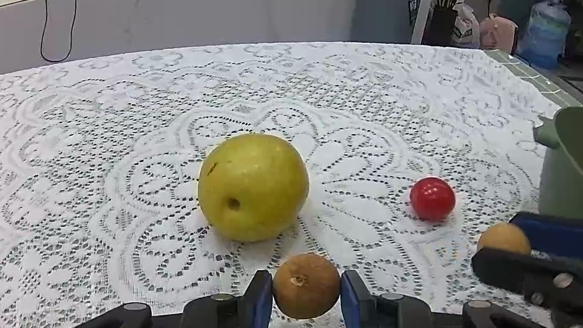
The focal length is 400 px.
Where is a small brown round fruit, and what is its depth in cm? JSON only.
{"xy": [307, 286], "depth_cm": 13.8}
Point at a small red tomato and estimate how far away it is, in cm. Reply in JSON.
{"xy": [432, 199], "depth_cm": 25.5}
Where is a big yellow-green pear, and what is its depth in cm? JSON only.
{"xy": [254, 187], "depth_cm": 20.0}
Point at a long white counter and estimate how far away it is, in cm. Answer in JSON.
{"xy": [148, 5], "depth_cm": 124.6}
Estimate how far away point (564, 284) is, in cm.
11.5
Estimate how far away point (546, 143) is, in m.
0.22
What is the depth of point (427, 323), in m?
0.09
